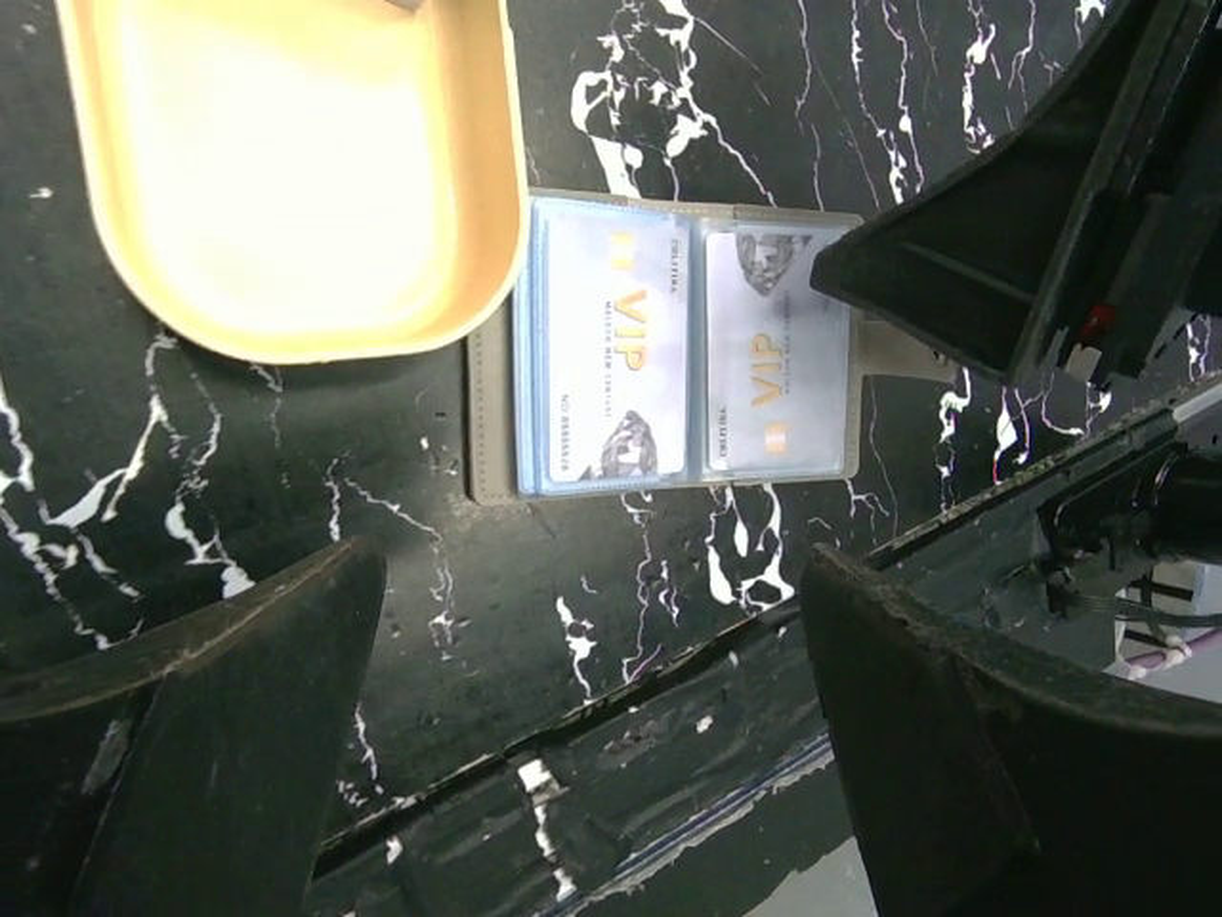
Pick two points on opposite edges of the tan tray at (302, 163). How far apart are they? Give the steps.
Real size ≈ 11.1 cm
Opposite edges: (86, 181), (524, 181)
Size in the image = 524 − 86 = 438 px
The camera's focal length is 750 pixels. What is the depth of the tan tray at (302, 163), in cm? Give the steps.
Distance from the camera = focal length × real size / size in the image = 750 × 11.1 / 438 = 19.0 cm
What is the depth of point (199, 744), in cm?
8.2
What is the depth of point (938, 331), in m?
0.224
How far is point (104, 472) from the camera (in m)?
0.203
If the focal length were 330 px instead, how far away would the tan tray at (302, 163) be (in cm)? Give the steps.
Distance from the camera = focal length × real size / size in the image = 330 × 11.1 / 438 = 8.4 cm
